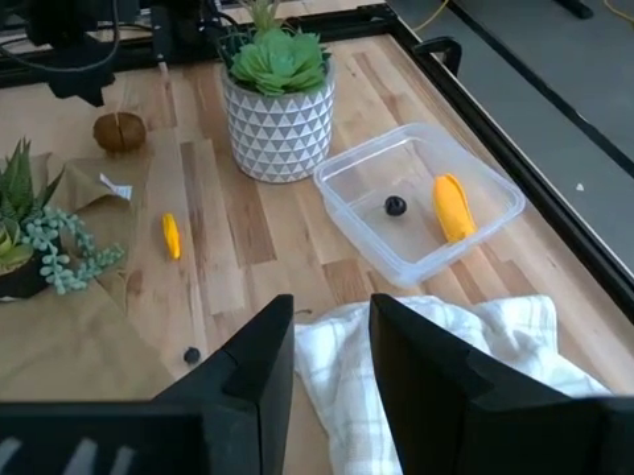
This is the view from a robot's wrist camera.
### Right or left: which way to slide the gripper toward the cloth at pixel (509,327)?
Right

### What's the range from the camera to the cloth at pixel (509,327)?
Around 38.0cm

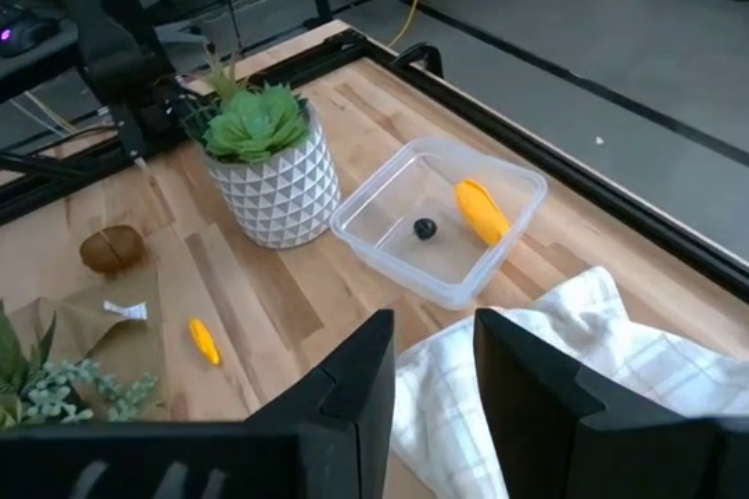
### Right or left: which way to slide the gripper toward the cloth at pixel (688,379)?
Right

### What's the range from the camera to the cloth at pixel (688,379)?
Around 33.7cm

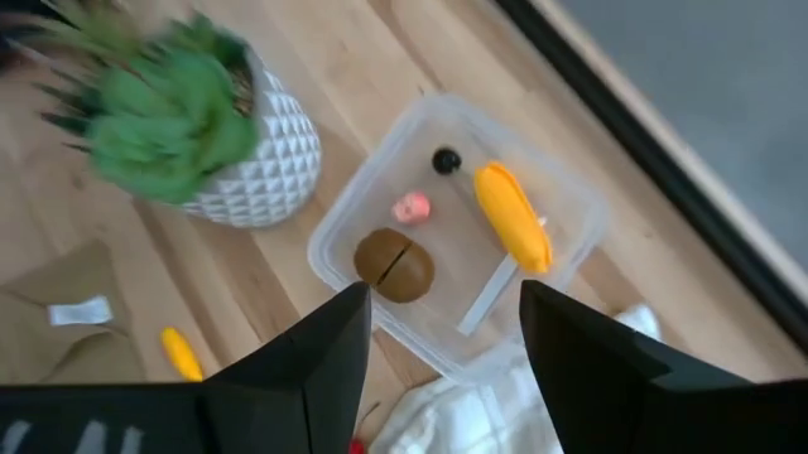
### Right or left: which way to slide the gripper toward the white patterned plant pot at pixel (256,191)?
Left

### What's the range from the camera to the white patterned plant pot?
Around 29.7cm

